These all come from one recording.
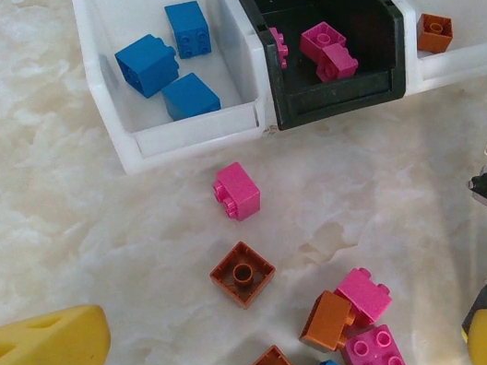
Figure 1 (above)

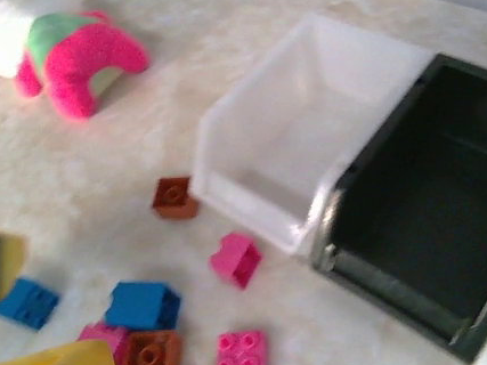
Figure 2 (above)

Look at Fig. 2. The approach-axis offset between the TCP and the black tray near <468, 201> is 24.4 centimeters.
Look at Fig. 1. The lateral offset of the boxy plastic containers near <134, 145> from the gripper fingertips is 10.9 centimeters to the left.
